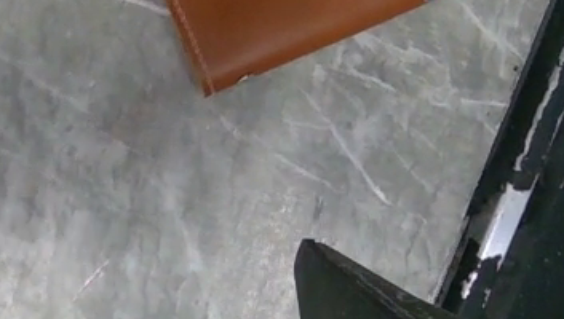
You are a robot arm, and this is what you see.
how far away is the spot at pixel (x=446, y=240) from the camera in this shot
286 mm

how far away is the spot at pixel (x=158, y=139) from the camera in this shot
255 mm

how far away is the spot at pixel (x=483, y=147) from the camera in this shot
285 mm

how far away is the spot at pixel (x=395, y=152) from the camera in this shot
277 mm

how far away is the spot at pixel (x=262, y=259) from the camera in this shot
269 mm

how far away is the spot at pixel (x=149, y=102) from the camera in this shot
252 mm

